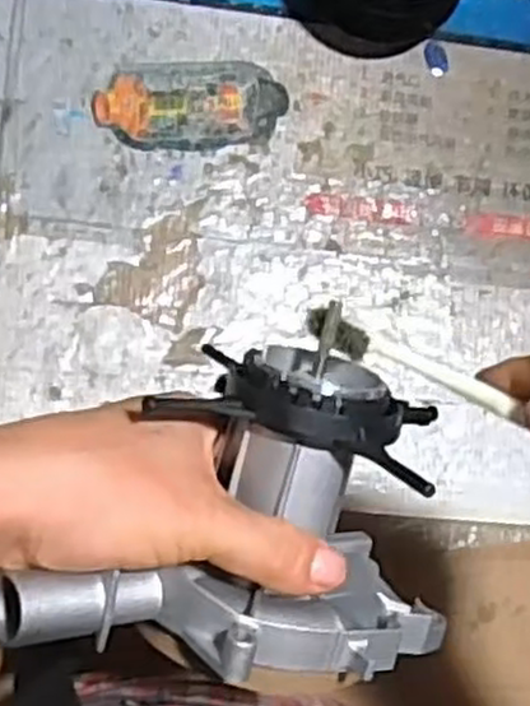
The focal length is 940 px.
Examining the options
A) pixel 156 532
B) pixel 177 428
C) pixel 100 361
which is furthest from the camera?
pixel 100 361

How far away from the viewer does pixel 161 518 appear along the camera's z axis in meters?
0.296

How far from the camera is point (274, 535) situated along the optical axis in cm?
30.9

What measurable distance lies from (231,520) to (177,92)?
0.392 metres

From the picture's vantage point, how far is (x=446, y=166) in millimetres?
636

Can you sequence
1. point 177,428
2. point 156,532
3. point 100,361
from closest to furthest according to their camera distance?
1. point 156,532
2. point 177,428
3. point 100,361

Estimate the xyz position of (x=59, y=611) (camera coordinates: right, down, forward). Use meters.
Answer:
(-0.064, 0.080, 0.292)

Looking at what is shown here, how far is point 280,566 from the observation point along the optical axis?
1.011ft

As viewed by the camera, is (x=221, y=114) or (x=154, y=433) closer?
(x=154, y=433)

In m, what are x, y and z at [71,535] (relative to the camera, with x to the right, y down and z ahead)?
(-0.059, 0.056, 0.288)

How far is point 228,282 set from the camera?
0.613m

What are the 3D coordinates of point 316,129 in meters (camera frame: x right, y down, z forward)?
(0.034, -0.147, 0.628)

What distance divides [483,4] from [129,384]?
0.348 meters

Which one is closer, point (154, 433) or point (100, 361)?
point (154, 433)

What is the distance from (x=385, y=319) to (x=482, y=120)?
0.152 meters

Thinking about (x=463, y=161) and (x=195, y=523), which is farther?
(x=463, y=161)

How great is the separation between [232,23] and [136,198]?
0.431 ft

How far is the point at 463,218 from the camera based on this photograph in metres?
0.634

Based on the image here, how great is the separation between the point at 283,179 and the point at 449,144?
0.115 metres

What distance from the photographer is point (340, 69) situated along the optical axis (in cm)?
63.3

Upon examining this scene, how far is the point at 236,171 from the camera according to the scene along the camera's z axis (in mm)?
621

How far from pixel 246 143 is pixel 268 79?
0.148 ft

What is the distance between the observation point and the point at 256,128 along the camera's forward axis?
0.625 metres
